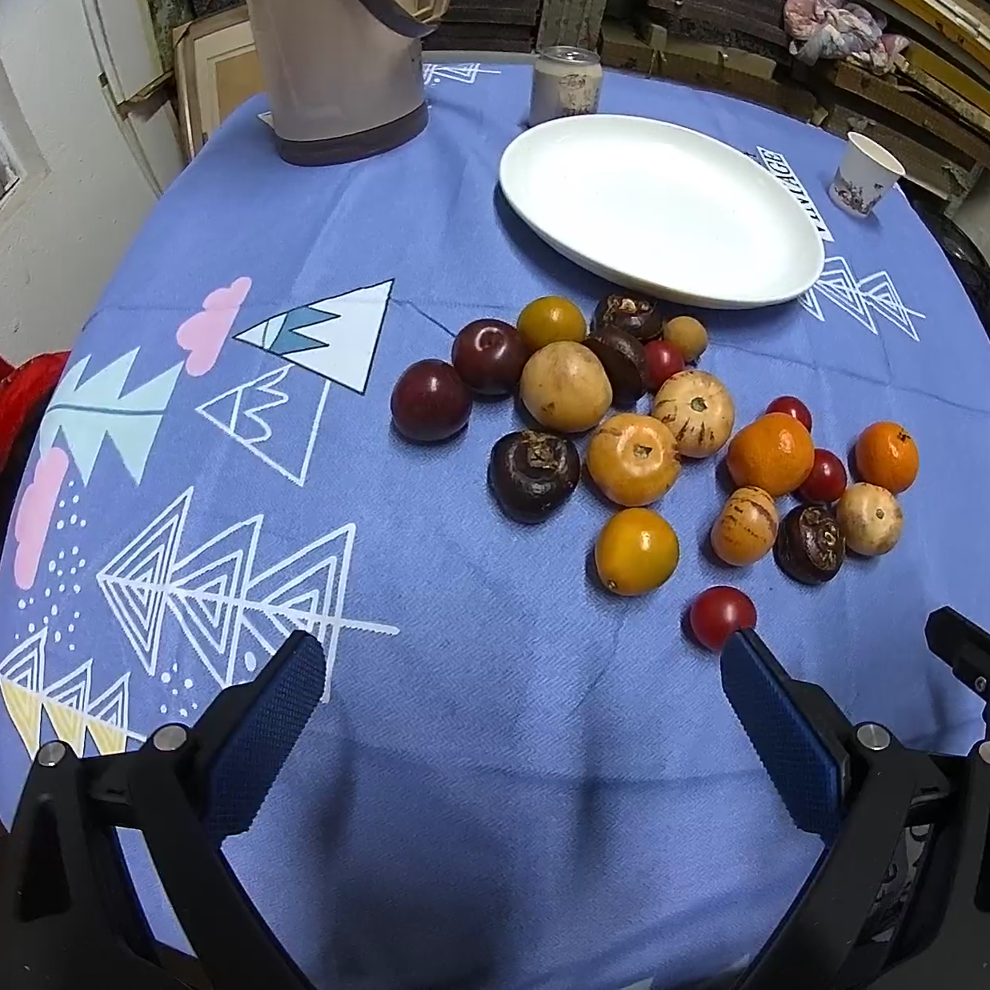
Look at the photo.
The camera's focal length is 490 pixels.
If you cut out the paper cup and the dark brown fruit located at (533, 471) and pasted them in a row keeping their left-to-right order, which would be leftmost, the dark brown fruit located at (533, 471) or the paper cup?
Options: the dark brown fruit | the paper cup
Answer:
the dark brown fruit
Is `depth(the small red tomato located at (720, 608)) - depth(the paper cup)` negative or positive?
Options: negative | positive
Answer:
negative
Would turning the camera left swing it toward or away from the paper cup?
Options: away from | toward
Answer:
away from
Which is safer from a crop that removes the bottom part of the photo, the dark brown fruit located at (533, 471) or the paper cup?
Options: the dark brown fruit | the paper cup
Answer:
the paper cup
If a reach ended at the dark brown fruit located at (533, 471) instead of the small red tomato located at (720, 608), which way must the arm go to fix it, left or right?
Options: left | right
Answer:
right
